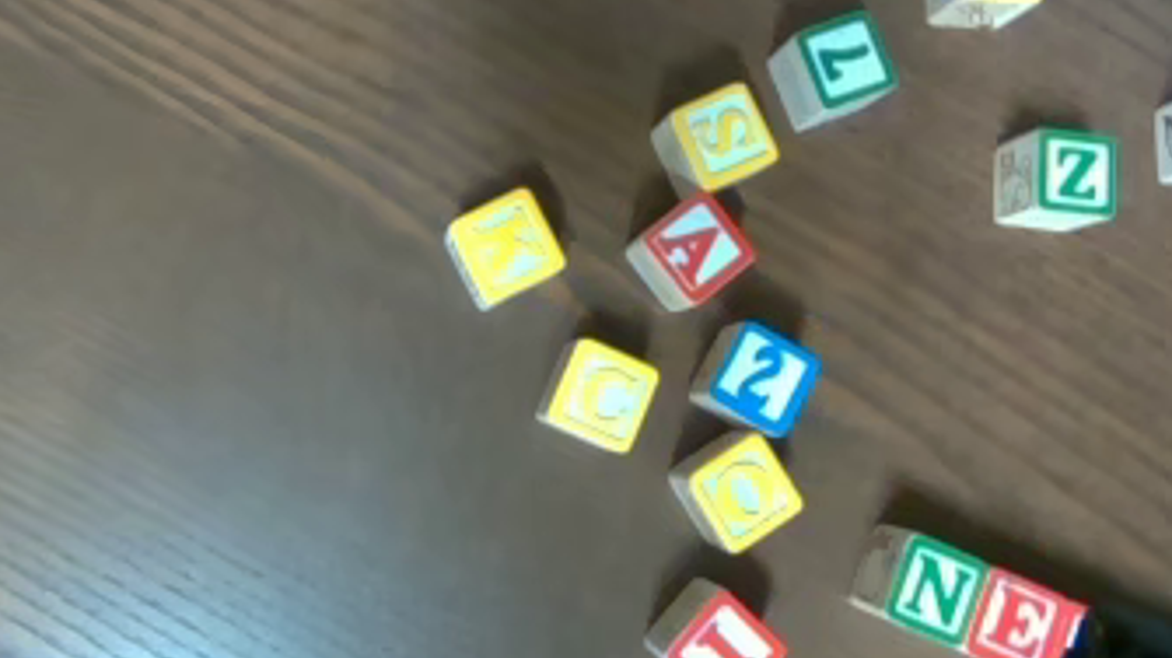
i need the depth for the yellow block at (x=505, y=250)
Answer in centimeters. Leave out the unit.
37.7
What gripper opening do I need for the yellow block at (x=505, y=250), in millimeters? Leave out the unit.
33
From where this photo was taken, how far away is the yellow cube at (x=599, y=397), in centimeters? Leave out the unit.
37.3
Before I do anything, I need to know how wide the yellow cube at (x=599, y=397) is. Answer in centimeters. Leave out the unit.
3.1
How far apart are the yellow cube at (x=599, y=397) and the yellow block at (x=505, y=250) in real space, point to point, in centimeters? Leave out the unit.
5.7
